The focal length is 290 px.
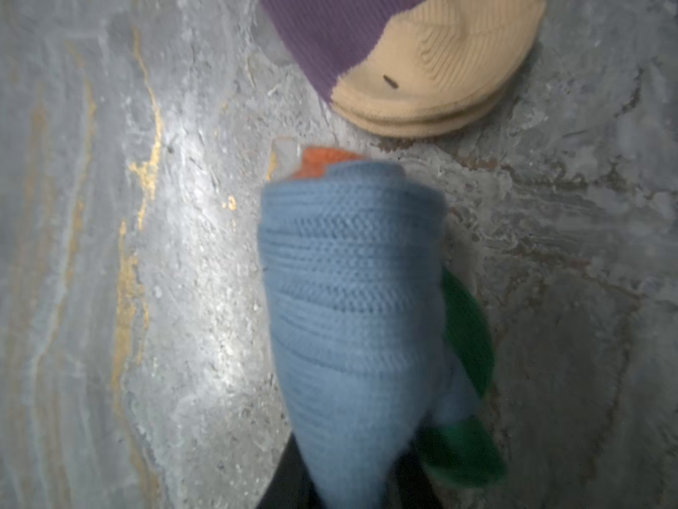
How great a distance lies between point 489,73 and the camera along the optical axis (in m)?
0.08

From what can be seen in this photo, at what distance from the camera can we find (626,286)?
0.355 ft

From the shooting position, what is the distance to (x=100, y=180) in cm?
10.6

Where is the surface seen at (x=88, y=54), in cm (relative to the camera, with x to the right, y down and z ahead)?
(-9.0, -6.7, 10.3)

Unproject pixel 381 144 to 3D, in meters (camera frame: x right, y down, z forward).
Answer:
(0.016, -0.038, 0.105)

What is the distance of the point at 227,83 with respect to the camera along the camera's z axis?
0.10 meters

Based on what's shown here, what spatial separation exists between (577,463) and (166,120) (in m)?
0.20

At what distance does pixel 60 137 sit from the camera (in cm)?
10.5

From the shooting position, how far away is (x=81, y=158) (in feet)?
0.35

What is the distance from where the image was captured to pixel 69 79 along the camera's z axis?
10.4 centimetres

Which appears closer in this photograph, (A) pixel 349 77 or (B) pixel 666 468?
(A) pixel 349 77

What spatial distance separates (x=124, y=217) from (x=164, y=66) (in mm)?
53

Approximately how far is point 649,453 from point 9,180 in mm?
263

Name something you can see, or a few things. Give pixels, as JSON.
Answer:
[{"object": "blue sock", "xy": [349, 286]}]

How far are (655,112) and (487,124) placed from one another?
6.5cm

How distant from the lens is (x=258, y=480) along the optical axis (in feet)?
0.37
